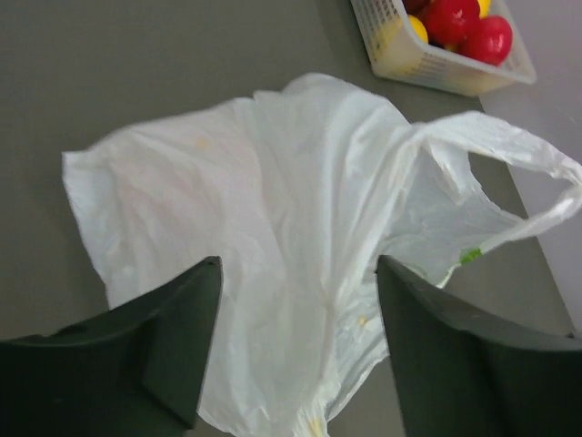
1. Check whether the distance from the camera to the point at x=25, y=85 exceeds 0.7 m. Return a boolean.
False
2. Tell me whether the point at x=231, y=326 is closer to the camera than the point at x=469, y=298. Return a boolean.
True
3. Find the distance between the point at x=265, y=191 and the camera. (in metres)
The depth of the point at x=265, y=191 is 0.289 m.
